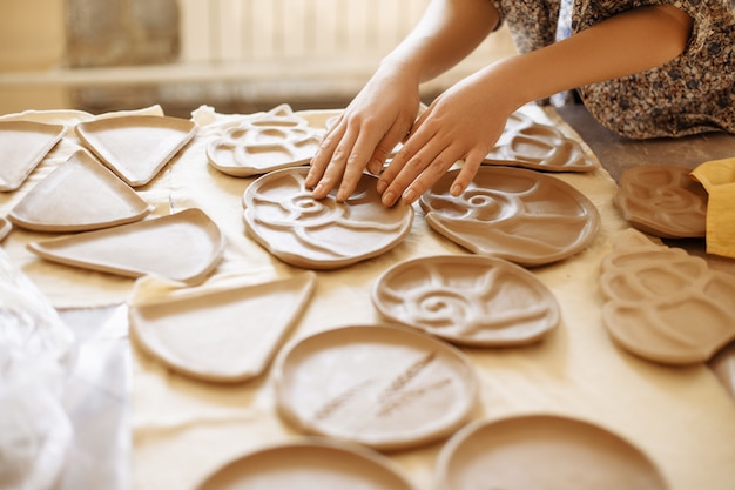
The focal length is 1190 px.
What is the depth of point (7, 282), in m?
1.150
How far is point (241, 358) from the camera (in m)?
1.061
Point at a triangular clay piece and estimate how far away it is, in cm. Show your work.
Pixel: (143, 248)
Opposite edges: (31, 250), (223, 246)
Size in the image = √((223 - 31)² + (250 - 246)²) = 192 px
True size ≈ 20.0 cm
Distance from the camera = focal length · true size / size in the image = 1190 · 20.0 / 192 = 124.0 cm
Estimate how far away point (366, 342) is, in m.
1.089
